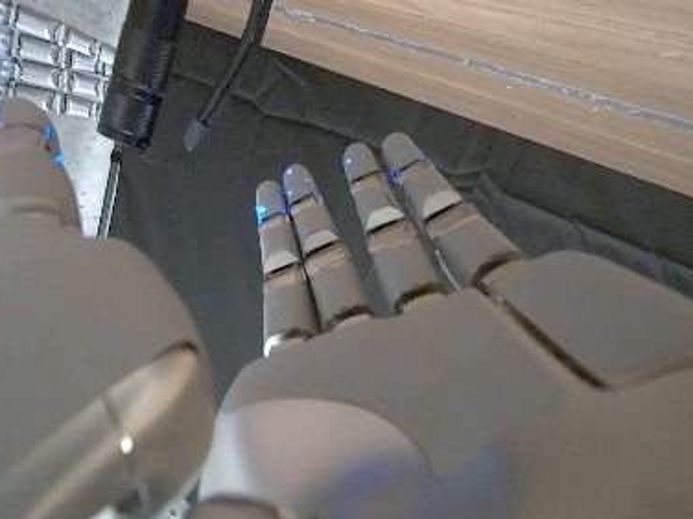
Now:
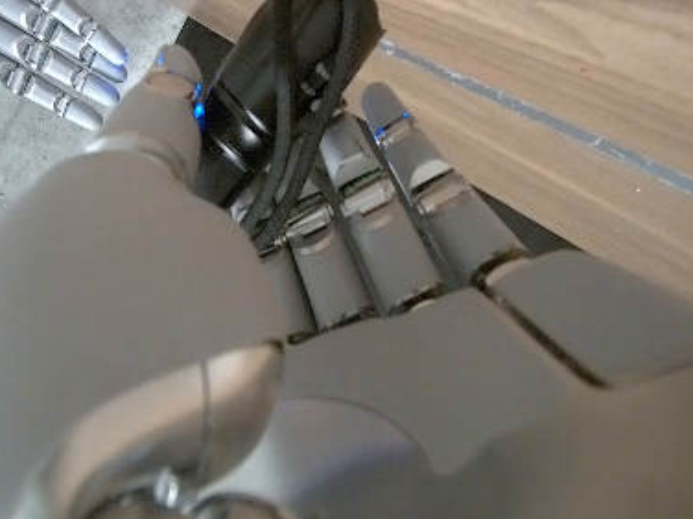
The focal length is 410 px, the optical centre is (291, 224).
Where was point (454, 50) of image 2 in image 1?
[349, 14]
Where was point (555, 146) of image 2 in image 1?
[445, 65]
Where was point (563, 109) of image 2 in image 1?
[432, 42]
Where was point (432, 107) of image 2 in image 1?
[358, 50]
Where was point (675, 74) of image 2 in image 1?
[469, 18]
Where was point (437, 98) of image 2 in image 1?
[357, 44]
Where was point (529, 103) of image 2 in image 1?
[413, 41]
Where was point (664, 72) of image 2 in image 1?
[464, 17]
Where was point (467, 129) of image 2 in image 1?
[389, 62]
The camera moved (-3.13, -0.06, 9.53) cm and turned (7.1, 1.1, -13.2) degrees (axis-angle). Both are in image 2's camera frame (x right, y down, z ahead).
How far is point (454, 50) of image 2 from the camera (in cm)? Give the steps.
In image 1: (349, 14)
Lens distortion: small, but non-square pixels can throw off triangulation
Estimated depth ≈ 25.9 cm
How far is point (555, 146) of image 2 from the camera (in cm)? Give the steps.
In image 1: (445, 65)
Lens distortion: small, but non-square pixels can throw off triangulation
Estimated depth ≈ 28.1 cm
